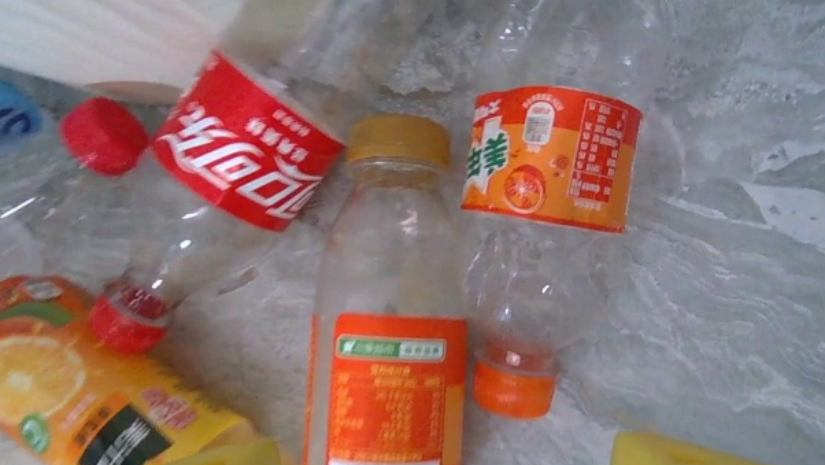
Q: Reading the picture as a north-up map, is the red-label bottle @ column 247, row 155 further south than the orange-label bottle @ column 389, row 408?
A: no
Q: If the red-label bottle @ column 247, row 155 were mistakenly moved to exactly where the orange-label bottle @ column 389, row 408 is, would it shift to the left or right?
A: right
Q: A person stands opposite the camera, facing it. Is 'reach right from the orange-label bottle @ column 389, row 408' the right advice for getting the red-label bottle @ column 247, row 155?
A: yes
